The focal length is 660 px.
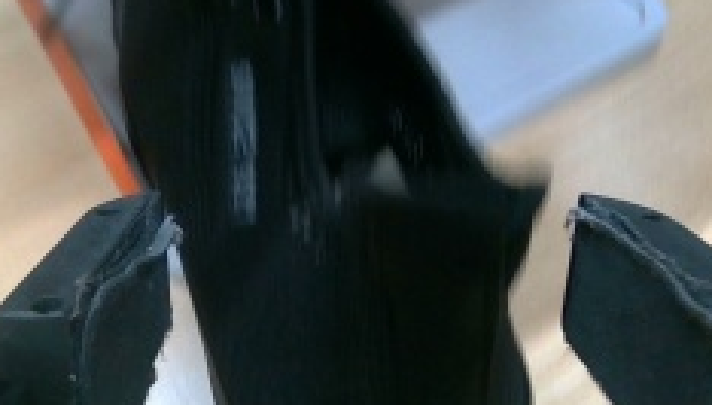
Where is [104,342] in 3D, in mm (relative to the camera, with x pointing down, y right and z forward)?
(16, -29, 73)

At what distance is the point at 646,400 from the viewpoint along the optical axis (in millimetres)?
85

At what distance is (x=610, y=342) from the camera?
3.65 inches

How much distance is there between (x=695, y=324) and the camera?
0.08 m

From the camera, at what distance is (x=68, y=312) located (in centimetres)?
6.8

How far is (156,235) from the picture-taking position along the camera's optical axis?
9.4 cm

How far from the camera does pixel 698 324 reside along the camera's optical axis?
75mm

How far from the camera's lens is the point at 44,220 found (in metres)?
0.28

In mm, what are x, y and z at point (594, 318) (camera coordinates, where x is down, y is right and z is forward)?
(16, 34, 97)

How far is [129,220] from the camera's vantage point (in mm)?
90

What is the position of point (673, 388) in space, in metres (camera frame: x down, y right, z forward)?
(0.022, 0.037, 0.080)

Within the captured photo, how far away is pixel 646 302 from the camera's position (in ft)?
0.28
